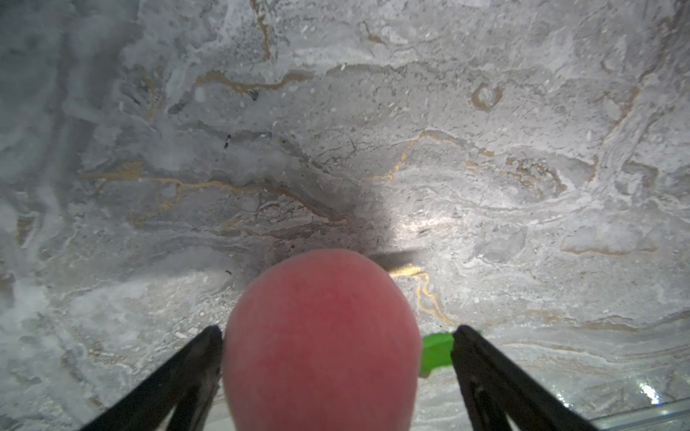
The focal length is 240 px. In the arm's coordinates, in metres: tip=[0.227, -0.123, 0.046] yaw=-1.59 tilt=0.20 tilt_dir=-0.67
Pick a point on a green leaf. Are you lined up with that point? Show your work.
Green leaf: at (435, 352)
Where the gripper would land: (330, 279)
Gap right in the picture ~ 0.065 m
Gap up in the picture ~ -0.054 m
Picture right, in the arm's axes = (cos(yaw), sin(yaw)) = (cos(-1.59), sin(-1.59)) = (-0.019, -1.000)
Picture up, in the arm's axes = (-sin(yaw), cos(yaw)) = (1.000, -0.019)
Move = gap right * picture right + gap up * picture up = 0.065 * (-0.019, -1.000) + (-0.054) * (1.000, -0.019) = (-0.055, -0.064) m
Goal = tip + move = (0.227, -0.123) + (-0.055, -0.064) = (0.172, -0.187) m
Distance to move = sqrt((-0.055)**2 + (-0.064)**2) = 0.084 m
Lined up (within 0.02 m)? 0.084 >= 0.02, so no
